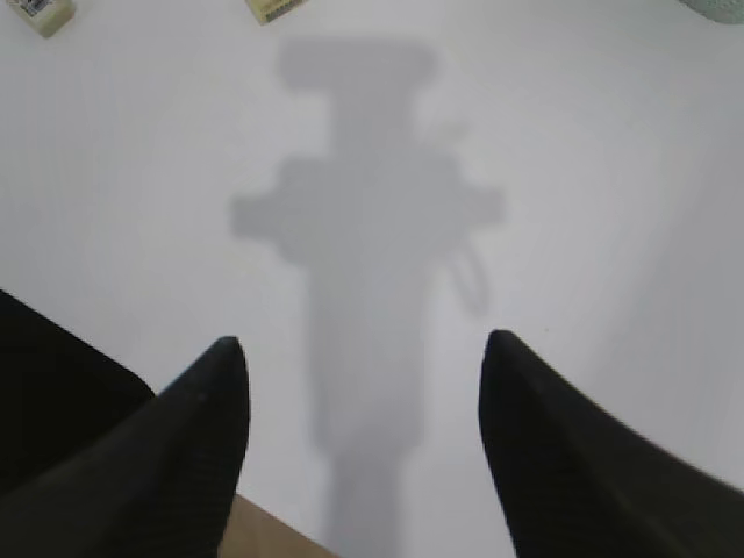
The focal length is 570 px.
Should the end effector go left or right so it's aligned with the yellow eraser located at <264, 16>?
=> left
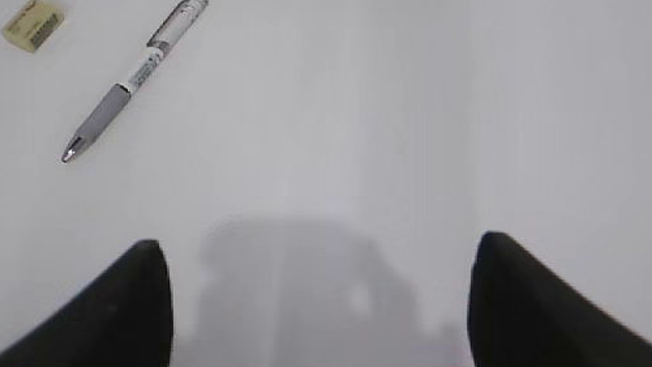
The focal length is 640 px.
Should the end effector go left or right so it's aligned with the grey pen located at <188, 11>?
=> left
